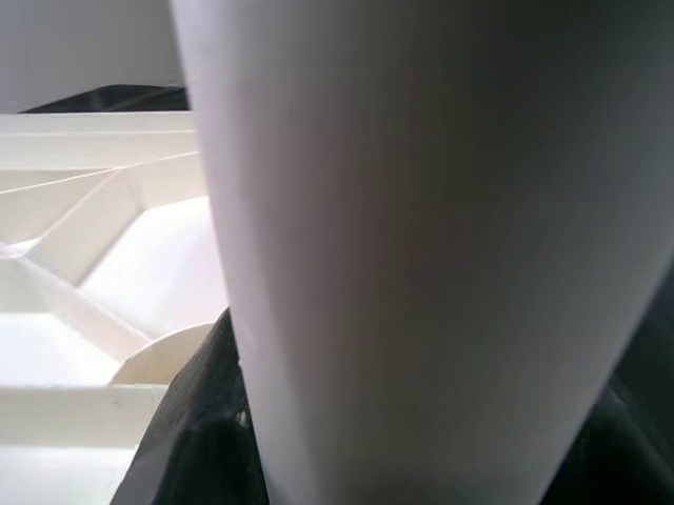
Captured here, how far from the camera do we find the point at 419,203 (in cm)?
4.7

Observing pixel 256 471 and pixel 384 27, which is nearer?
pixel 384 27

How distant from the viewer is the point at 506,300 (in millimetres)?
51

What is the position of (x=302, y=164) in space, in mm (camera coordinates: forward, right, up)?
(49, -4, 9)

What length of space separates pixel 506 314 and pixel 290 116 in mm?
35

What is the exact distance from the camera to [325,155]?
4.7cm

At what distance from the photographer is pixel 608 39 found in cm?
4.0

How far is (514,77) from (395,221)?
1.9 cm

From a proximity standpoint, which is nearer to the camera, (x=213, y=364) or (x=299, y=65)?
(x=299, y=65)

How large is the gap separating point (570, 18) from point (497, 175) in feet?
0.051

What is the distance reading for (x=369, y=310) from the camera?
54mm

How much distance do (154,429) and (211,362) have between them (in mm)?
12

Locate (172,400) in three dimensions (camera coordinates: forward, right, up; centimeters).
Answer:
(6.3, -2.4, -2.3)

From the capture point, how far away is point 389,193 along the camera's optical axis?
0.155 ft

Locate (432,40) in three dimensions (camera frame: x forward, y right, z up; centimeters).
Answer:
(4.1, 0.9, 2.0)

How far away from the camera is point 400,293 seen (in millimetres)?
52

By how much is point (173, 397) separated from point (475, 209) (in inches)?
1.98

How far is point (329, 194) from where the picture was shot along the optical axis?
4.9 centimetres

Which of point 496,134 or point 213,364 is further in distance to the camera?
point 213,364

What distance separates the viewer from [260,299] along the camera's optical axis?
0.194ft
